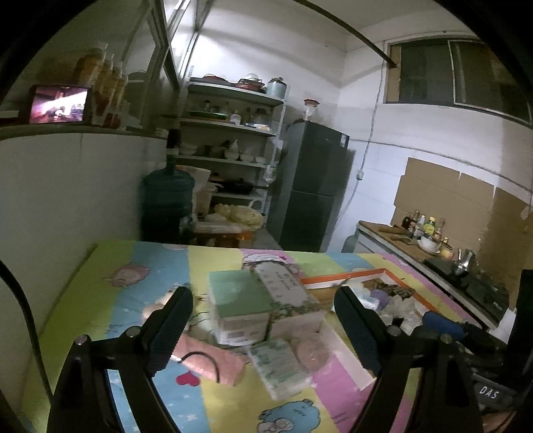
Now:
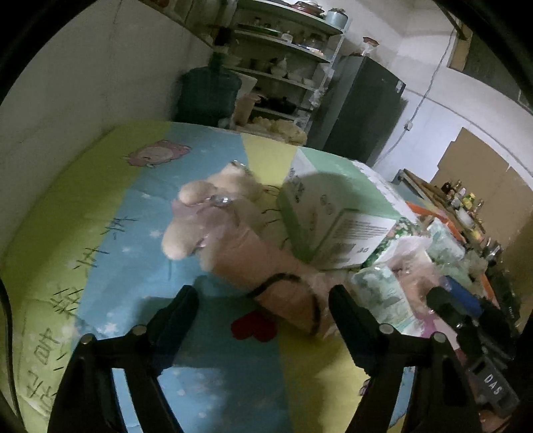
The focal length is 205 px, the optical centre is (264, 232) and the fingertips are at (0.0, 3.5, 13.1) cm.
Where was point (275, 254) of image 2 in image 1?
[191, 342]
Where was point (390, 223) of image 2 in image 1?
[265, 315]
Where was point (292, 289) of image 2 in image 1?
[201, 359]
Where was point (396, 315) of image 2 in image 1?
[279, 370]
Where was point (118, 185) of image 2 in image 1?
[106, 302]
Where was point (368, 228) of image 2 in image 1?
[246, 321]
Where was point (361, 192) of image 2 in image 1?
[239, 300]
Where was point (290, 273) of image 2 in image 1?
[199, 351]
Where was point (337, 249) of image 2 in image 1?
[231, 336]
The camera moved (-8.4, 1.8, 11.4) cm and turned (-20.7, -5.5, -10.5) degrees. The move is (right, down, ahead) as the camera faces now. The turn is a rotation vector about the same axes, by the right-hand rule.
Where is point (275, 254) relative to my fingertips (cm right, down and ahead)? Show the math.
Same point in image 1: (191, 342)
Lens distortion: too large to triangulate
Depth ≈ 12.1 cm
Right of the camera = (x - centre x) · depth / focal length = (275 - 264) · 12.1 / 205 = 0.6 cm
Down from the camera = (y - centre y) · depth / focal length = (254 - 232) · 12.1 / 205 = 1.3 cm
From the fingertips = (right, down, depth) - fingertips = (0.6, 1.3, 12.1) - (0.0, 3.5, 13.1) = (0.6, -2.2, -1.0) cm
Between the fingers? no
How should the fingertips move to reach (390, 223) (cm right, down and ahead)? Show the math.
Same point in image 1: (265, 315)
Lens distortion: too large to triangulate
Depth ≈ 13.4 cm
Right of the camera ≈ 9.5 cm
Down from the camera ≈ -0.7 cm
From the fingertips = (right, down, depth) - fingertips = (9.5, -0.7, 13.4) - (0.0, 3.5, 13.1) = (9.5, -4.2, 0.3) cm
Between the fingers? no
